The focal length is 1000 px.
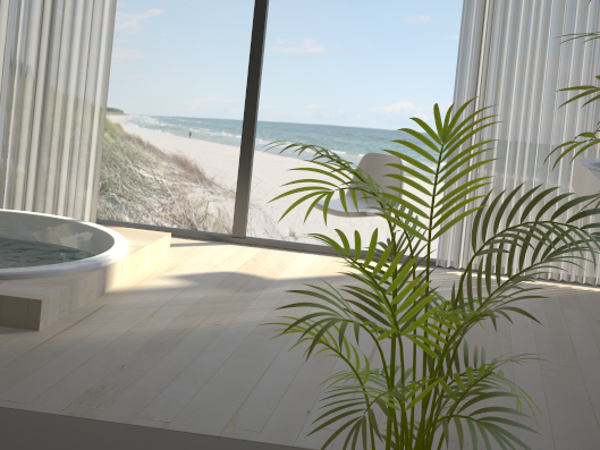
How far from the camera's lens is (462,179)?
590 centimetres

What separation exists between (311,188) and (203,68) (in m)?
13.8

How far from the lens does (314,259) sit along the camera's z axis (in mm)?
6035

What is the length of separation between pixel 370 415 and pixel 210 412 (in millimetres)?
1398

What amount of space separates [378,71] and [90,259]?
1182 centimetres

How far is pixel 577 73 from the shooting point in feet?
18.5

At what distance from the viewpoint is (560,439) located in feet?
11.3

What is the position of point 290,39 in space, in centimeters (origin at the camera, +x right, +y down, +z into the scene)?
(-16, -300, 1613)

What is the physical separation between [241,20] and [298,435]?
13.3 metres

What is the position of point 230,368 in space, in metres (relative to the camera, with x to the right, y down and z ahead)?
(-0.25, 0.53, 3.93)

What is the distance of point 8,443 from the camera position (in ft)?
11.1

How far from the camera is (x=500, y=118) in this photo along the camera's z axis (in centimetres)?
580

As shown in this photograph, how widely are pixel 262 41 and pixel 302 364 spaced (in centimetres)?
263

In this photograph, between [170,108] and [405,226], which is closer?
[405,226]

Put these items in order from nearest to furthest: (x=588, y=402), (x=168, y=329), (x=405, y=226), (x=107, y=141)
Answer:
(x=405, y=226) → (x=588, y=402) → (x=168, y=329) → (x=107, y=141)

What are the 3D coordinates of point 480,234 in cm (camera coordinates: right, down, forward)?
(107, 6, 594)

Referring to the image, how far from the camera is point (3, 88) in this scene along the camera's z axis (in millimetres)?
6294

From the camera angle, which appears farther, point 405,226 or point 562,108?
point 562,108

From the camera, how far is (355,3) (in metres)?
16.0

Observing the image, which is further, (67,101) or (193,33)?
(193,33)

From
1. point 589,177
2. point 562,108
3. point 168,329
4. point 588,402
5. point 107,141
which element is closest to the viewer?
point 588,402

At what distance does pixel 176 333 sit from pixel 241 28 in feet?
40.2

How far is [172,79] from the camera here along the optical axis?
16008mm
